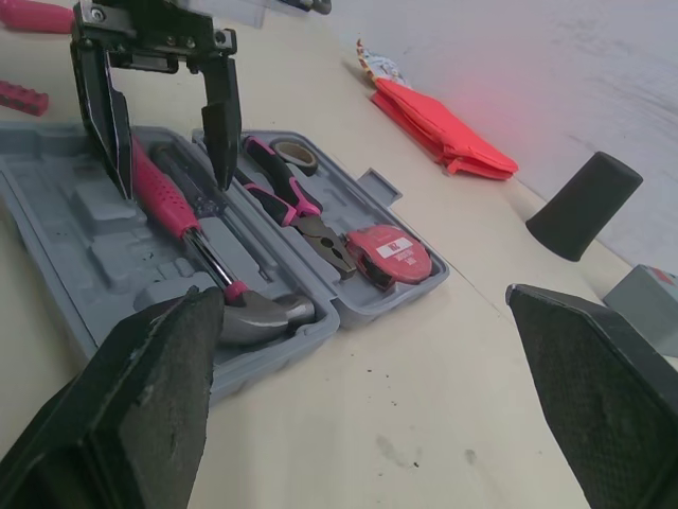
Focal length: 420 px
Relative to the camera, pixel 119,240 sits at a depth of 21 cm.
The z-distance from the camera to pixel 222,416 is 17 cm.
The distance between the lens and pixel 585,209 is 51 cm.
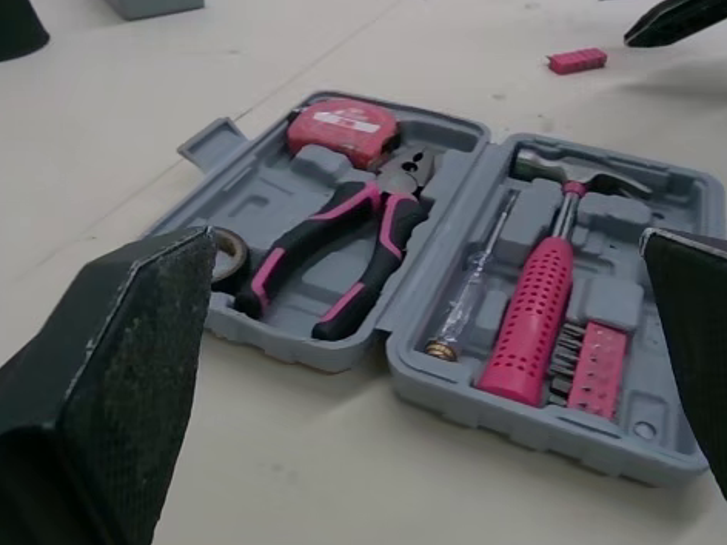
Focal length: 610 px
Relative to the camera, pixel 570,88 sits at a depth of 45 cm.
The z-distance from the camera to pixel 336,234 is 29 cm.
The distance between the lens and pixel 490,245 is 28 cm.
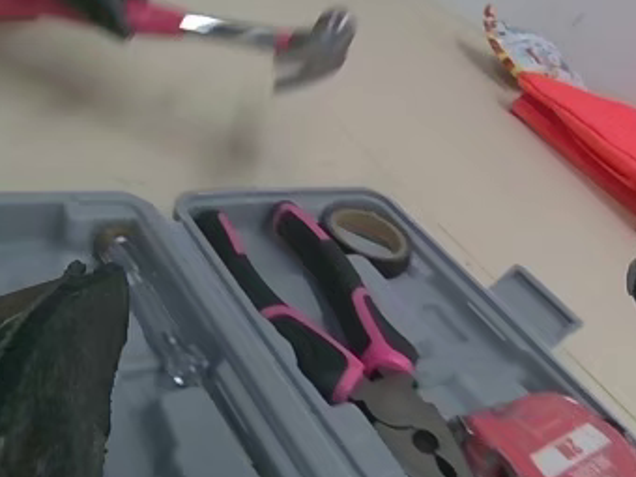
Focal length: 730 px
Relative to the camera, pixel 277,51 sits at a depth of 36 cm.
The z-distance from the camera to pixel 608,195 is 55 cm.
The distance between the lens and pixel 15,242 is 25 cm.
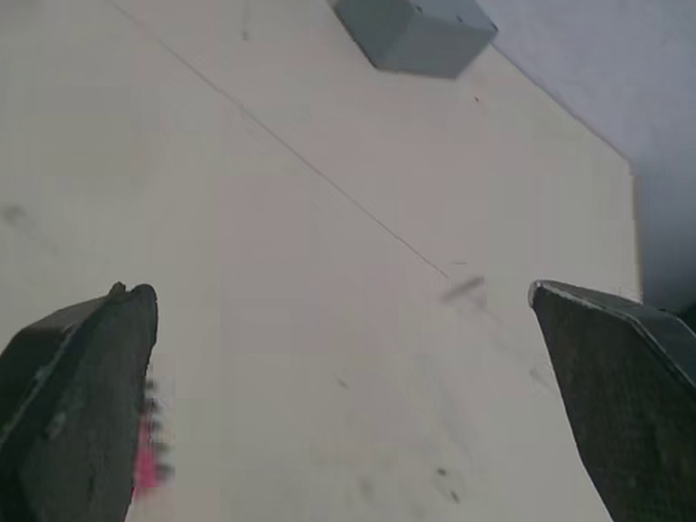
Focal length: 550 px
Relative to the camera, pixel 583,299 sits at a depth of 9 cm.
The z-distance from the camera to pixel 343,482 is 21 cm.
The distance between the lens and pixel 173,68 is 30 cm.
